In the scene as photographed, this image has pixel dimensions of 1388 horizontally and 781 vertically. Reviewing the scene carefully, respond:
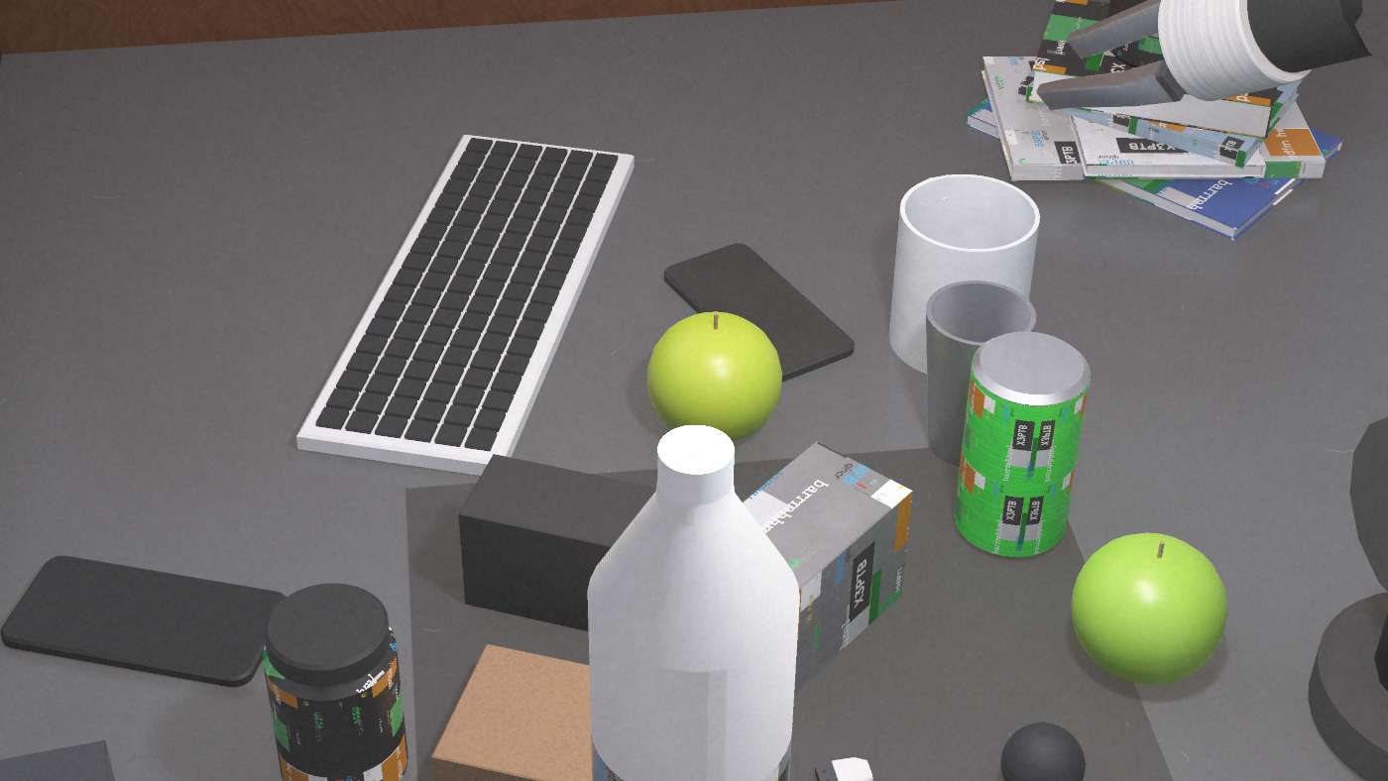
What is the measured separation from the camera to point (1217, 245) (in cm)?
149.5

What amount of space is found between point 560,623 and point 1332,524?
0.465 metres

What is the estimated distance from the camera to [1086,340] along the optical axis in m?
1.406

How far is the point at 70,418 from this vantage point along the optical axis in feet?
4.362

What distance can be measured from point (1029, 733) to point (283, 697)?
0.374m

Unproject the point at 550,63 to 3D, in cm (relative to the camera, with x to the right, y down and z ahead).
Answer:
(-11.4, -25.9, 168.2)

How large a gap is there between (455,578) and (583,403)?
0.575 ft

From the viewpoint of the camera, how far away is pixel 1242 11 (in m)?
1.234

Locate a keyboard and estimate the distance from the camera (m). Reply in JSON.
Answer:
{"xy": [471, 308], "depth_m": 1.397}

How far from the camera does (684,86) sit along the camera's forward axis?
165.7cm

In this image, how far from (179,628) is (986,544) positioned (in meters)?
0.460

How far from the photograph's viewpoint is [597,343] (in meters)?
1.397

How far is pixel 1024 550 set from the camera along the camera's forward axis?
4.033 ft

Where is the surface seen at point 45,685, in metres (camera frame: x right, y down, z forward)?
(-0.352, 0.160, 1.152)

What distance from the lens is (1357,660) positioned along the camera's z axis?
1129 millimetres

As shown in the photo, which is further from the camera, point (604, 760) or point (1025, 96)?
point (1025, 96)

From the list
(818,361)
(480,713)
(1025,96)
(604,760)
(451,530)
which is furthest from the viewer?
(1025,96)

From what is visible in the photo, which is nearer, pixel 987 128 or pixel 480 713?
pixel 480 713

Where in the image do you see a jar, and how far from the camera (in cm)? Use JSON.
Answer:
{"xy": [334, 687], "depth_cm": 102.9}
